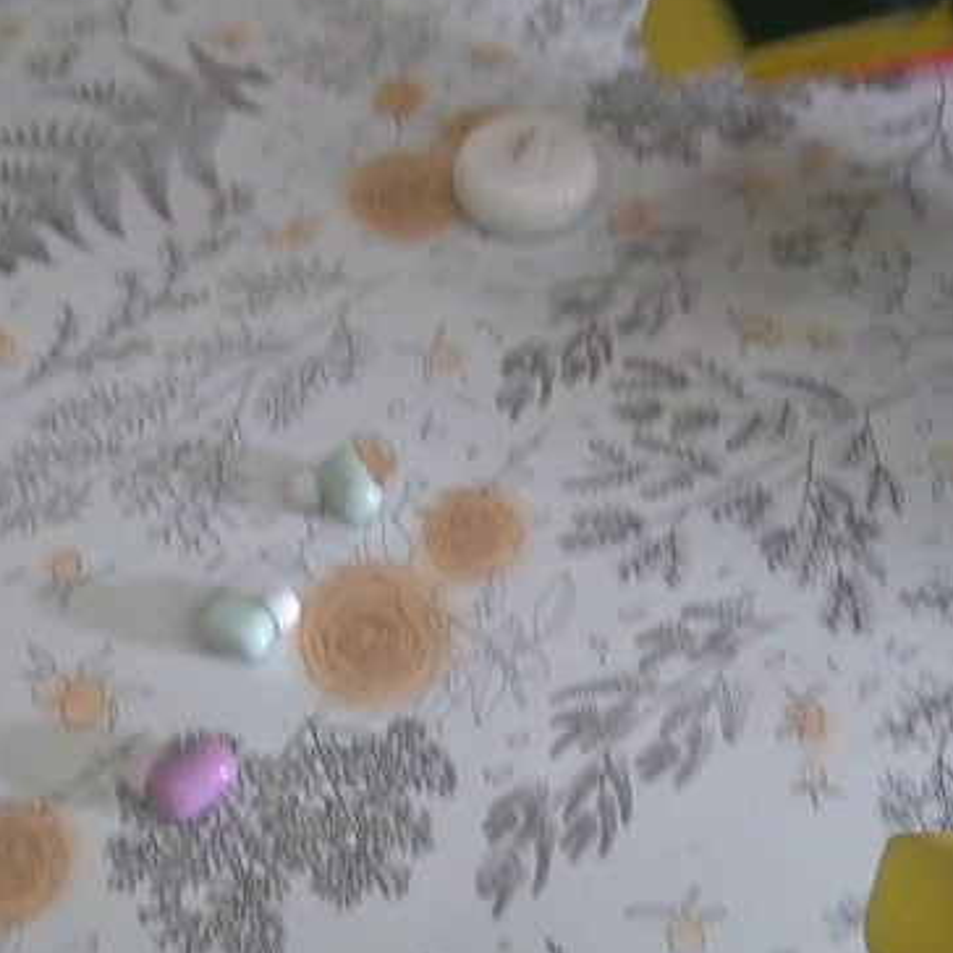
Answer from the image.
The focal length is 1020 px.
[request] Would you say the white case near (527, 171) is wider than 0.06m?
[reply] nope
